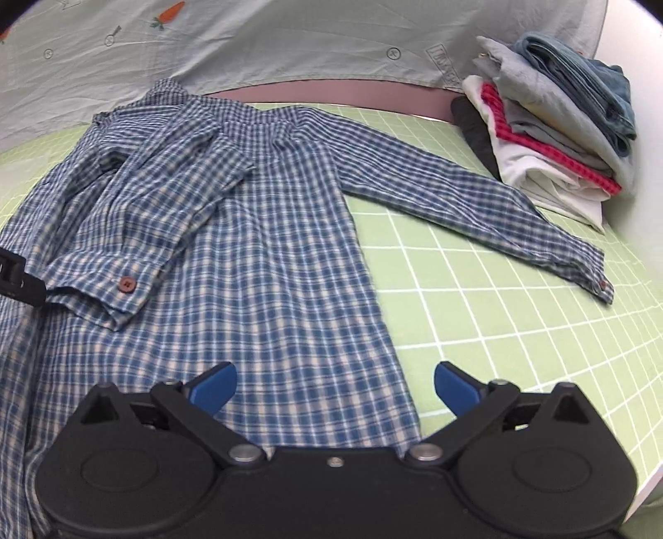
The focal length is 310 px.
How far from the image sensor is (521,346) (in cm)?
20.5

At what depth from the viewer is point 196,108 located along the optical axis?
0.308 meters

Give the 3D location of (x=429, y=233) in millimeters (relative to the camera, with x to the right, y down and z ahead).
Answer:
(87, -51, 278)

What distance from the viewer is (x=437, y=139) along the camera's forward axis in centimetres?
46.7

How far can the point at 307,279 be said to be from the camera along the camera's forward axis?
0.715 ft

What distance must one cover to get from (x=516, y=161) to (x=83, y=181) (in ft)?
1.749

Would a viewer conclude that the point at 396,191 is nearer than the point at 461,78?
Yes

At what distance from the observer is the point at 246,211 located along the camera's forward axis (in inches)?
9.76

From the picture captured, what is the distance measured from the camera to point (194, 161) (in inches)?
10.42

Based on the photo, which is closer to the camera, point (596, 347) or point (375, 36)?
point (596, 347)

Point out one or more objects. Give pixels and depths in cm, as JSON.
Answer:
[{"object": "brown button", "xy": [126, 284], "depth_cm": 17.3}, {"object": "green gridded mat", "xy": [476, 314], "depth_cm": 21.9}, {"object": "pale sheet", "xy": [289, 42], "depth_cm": 42.7}]

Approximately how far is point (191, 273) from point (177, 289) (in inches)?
0.62

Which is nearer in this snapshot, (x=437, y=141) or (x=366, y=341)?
(x=366, y=341)

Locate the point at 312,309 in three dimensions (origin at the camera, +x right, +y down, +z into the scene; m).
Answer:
(-0.016, 0.014, 0.199)

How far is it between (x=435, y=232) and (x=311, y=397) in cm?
19.7

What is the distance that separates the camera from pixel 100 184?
224mm

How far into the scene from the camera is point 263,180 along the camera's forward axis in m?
0.287

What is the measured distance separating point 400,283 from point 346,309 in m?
0.054
